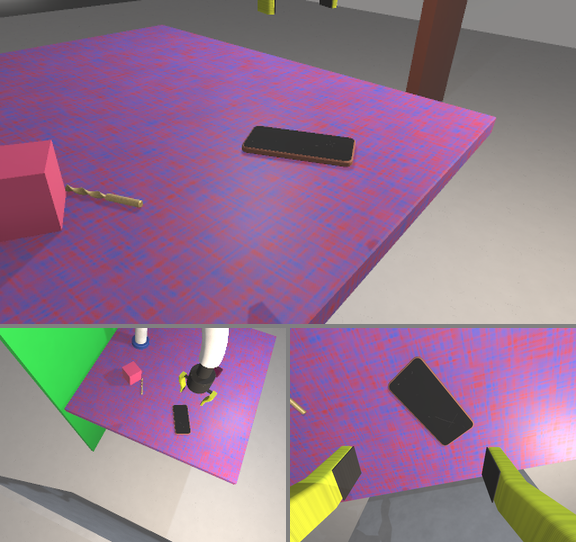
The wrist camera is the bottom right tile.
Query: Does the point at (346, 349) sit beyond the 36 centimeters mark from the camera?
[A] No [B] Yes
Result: [A]
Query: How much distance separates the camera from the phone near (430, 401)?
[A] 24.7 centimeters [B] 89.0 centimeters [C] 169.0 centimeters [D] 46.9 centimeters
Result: [A]
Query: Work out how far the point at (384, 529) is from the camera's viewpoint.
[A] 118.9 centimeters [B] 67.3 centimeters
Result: [B]
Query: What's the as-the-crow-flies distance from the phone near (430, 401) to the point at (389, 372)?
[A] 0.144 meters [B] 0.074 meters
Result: [B]
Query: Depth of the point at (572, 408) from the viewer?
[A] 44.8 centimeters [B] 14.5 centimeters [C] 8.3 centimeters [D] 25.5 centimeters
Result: [D]
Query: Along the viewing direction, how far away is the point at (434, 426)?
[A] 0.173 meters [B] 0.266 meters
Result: [B]
